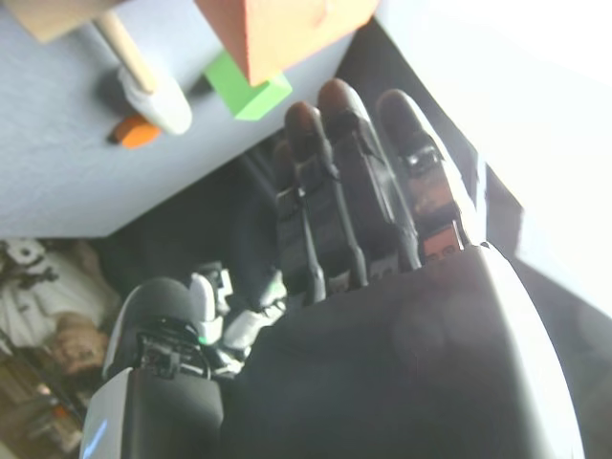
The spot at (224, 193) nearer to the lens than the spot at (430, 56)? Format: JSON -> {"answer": false}
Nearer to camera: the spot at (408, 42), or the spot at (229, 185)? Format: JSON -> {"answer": "spot at (408, 42)"}
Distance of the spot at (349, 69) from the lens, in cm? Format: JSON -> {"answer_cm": 74.4}
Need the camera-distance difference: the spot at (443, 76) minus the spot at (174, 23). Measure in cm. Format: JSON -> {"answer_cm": 26.6}
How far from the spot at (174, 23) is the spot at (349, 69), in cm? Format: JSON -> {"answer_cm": 55.3}
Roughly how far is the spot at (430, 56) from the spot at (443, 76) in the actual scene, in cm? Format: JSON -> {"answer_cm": 3.8}
